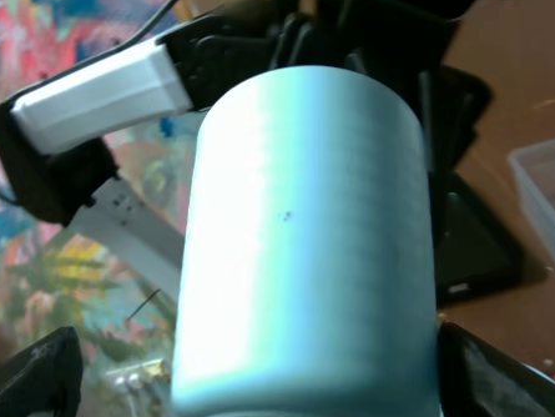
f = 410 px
- camera to point (185, 98) distance pls
- around 28.1 cm
- Compute the depth of point (170, 287) in camera coordinates.
- around 43.2 cm
- Let me know the depth of point (71, 144).
- around 34.6 cm
